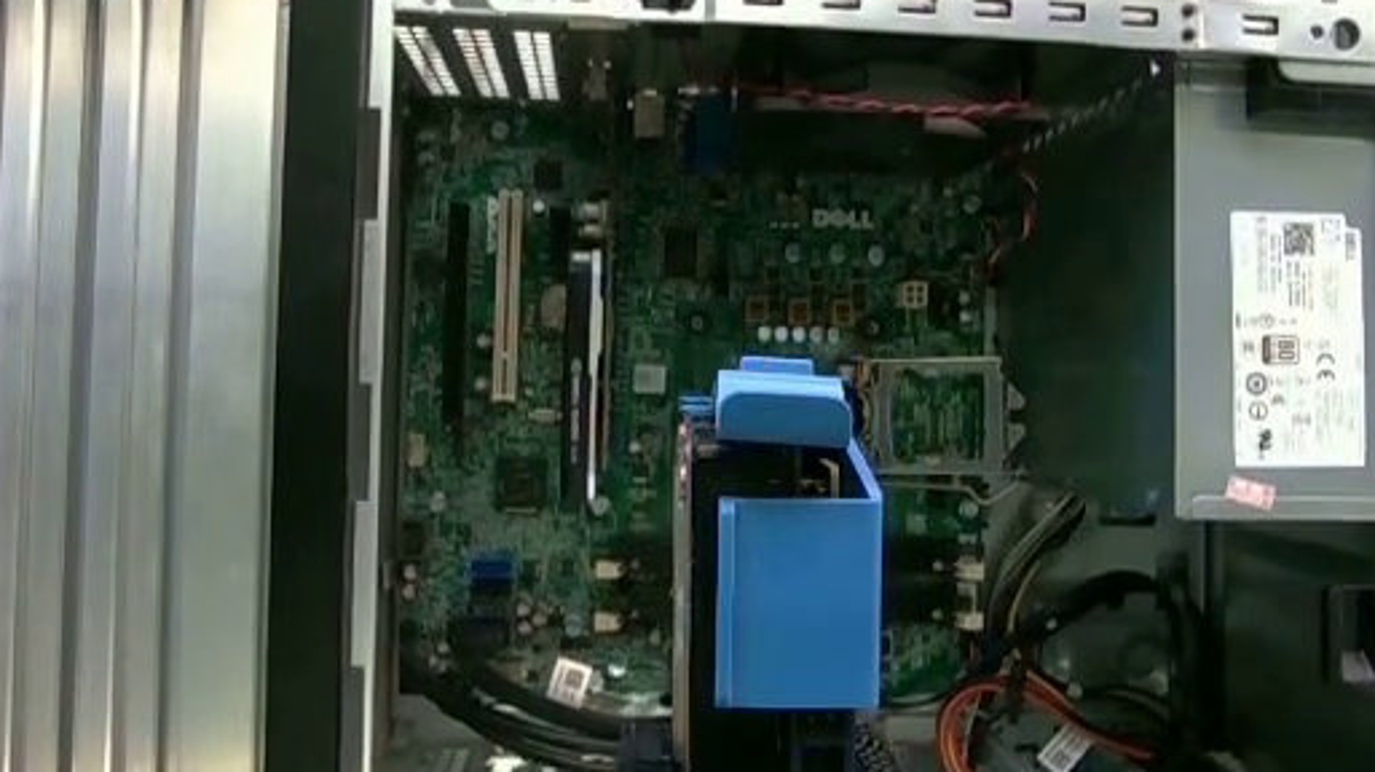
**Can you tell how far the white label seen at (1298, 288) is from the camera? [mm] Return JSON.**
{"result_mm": 321}

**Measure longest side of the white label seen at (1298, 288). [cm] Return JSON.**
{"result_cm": 7.7}

